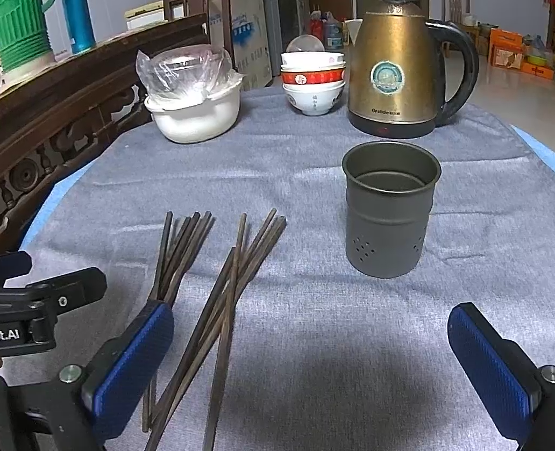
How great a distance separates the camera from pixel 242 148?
0.513 metres

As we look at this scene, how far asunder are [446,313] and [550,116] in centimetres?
272.4

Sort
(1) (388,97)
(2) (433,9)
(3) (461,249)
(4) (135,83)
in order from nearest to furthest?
(3) (461,249), (1) (388,97), (4) (135,83), (2) (433,9)

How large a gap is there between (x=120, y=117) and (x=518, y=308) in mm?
791

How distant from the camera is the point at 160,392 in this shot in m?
0.230

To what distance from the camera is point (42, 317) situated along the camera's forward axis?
0.130 metres

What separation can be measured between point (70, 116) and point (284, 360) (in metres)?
0.577

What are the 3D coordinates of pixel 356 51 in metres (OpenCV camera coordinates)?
(0.121, -0.274, 0.461)

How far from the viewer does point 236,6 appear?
178.6cm

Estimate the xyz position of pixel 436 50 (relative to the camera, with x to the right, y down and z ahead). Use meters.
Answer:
(0.238, -0.265, 0.409)

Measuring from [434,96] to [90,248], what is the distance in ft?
1.773

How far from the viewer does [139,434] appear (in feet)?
0.666

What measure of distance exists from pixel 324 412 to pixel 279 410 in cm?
3.2

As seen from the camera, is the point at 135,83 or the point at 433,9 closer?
the point at 135,83

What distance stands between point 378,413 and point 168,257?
256 mm

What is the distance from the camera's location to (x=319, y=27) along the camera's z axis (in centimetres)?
355.4

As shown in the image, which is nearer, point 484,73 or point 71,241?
point 71,241

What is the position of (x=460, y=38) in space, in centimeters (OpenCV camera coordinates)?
(27.2, -28.1, 38.4)

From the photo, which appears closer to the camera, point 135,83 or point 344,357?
point 344,357

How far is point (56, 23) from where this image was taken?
1180 mm

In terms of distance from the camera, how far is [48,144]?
0.489m

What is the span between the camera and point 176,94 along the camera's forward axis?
1.590 feet

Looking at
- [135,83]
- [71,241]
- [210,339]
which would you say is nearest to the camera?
[210,339]
